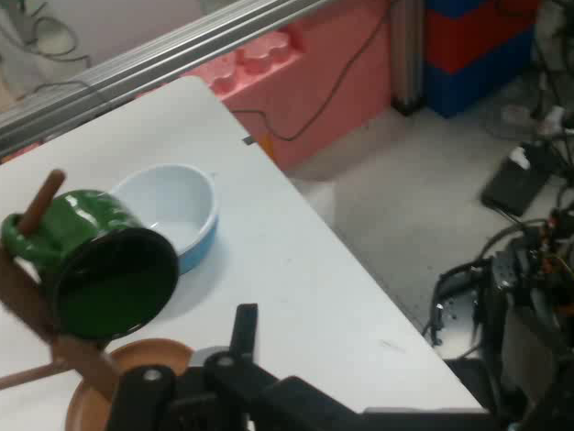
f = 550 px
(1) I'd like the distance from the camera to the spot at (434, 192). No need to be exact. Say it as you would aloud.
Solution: one hundred thirty-three centimetres
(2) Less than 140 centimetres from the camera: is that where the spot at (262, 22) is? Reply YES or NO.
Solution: YES
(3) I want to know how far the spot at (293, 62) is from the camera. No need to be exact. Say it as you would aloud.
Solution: one hundred twenty-five centimetres
